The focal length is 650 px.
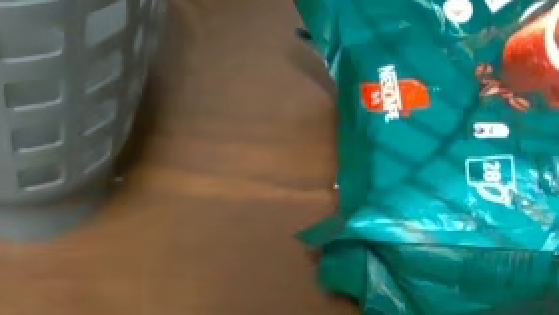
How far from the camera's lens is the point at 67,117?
232 millimetres

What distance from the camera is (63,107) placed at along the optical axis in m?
0.228

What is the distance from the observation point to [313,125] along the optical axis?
1.257 feet

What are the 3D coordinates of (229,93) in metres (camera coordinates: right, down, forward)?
(-0.031, -0.039, 0.395)

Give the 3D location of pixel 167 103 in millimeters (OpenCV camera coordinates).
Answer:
(-67, -32, 379)

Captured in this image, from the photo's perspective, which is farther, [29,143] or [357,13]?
[357,13]

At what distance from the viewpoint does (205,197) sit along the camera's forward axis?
0.329m

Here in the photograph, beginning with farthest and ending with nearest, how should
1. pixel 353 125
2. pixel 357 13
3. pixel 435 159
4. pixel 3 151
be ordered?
1. pixel 357 13
2. pixel 353 125
3. pixel 435 159
4. pixel 3 151

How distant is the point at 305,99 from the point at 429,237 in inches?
6.85

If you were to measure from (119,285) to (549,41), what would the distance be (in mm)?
218

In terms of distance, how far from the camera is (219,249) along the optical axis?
1.002ft

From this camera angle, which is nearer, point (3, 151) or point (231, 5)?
point (3, 151)

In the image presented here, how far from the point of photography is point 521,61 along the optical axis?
304 millimetres

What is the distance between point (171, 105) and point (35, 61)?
0.575ft

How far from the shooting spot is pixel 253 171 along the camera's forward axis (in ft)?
1.142

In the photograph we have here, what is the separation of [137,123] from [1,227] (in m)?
0.107

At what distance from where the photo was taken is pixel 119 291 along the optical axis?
280 millimetres

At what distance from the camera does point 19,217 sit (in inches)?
10.67

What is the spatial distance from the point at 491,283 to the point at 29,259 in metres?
0.192

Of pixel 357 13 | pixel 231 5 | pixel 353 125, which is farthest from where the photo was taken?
pixel 231 5

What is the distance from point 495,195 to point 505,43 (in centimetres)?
10.2

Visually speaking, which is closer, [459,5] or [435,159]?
[435,159]

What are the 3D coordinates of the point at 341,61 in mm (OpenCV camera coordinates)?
(32, -52, 355)
